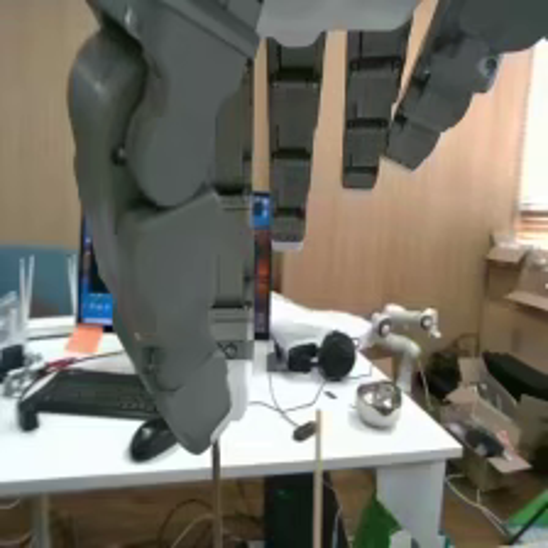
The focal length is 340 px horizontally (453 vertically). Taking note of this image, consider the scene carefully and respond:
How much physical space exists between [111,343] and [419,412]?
0.97m

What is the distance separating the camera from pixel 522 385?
206.6cm

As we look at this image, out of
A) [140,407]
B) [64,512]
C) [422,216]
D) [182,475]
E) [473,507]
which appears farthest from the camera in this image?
[422,216]

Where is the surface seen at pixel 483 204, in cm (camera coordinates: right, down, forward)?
(184.1, -46.3, 298.2)

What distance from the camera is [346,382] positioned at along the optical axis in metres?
0.99

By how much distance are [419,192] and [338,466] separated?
251.7 centimetres

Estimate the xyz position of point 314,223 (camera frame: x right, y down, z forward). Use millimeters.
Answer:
(283, -285, 2596)

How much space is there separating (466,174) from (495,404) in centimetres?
148.4

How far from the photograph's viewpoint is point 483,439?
6.156 ft

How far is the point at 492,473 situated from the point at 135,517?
1854 millimetres

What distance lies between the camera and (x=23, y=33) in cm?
220.4

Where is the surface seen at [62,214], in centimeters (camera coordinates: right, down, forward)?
(-150.4, -30.9, 232.3)

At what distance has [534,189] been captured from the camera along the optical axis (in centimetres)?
295.3

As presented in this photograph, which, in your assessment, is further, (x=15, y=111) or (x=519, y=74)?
(x=519, y=74)

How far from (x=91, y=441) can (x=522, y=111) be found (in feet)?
12.19

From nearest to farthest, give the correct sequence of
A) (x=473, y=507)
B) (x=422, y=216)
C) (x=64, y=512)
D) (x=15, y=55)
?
(x=64, y=512), (x=473, y=507), (x=15, y=55), (x=422, y=216)

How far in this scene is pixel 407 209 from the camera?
9.158 ft

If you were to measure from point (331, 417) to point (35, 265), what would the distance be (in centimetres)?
210.9

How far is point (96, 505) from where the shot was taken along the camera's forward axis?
163.3 centimetres

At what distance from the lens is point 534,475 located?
79.01 inches

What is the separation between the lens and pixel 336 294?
2693 mm

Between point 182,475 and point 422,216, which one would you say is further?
point 422,216
